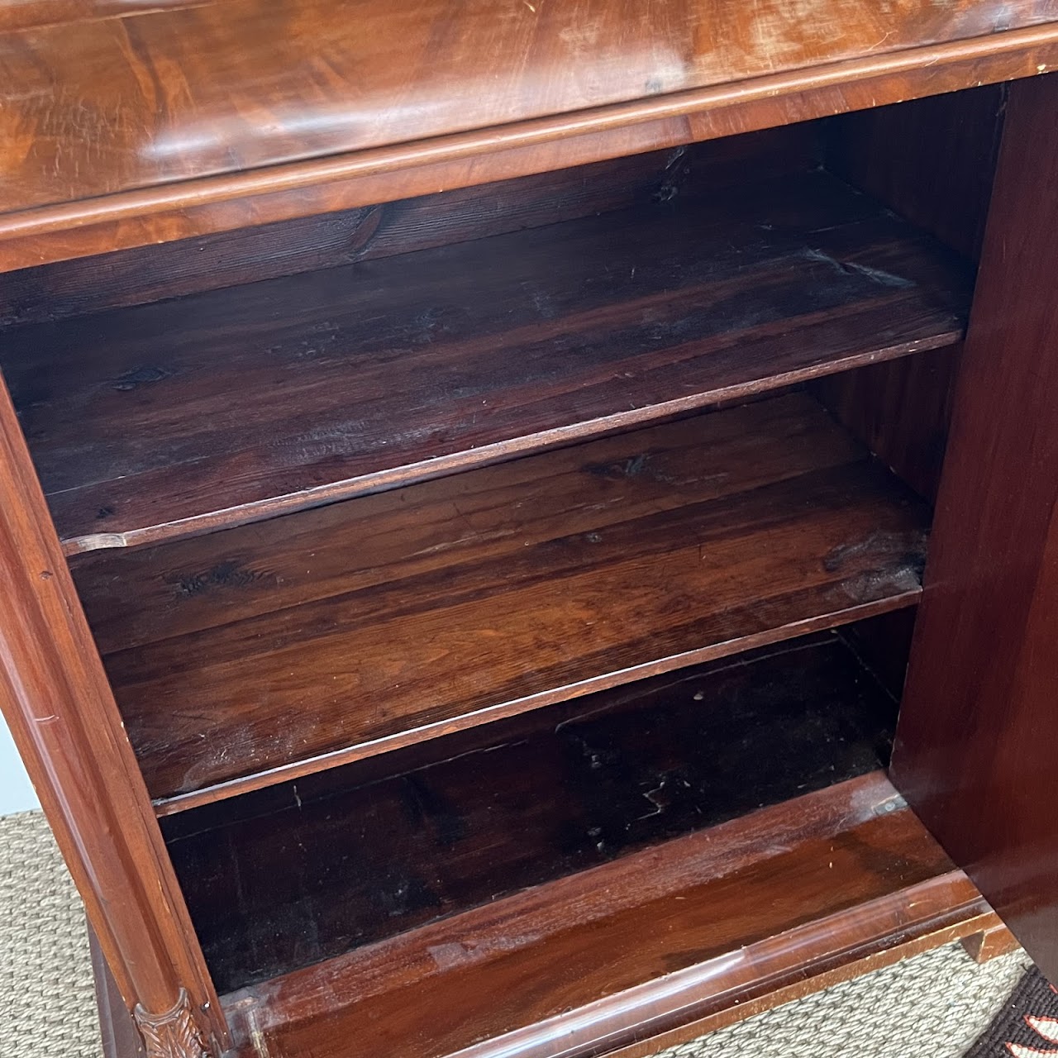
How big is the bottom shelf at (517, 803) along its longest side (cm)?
76.9 centimetres
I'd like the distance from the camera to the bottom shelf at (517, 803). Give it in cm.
184.2 centimetres
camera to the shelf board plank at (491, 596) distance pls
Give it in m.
1.644 metres
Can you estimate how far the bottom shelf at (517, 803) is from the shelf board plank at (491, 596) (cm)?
30.0 centimetres
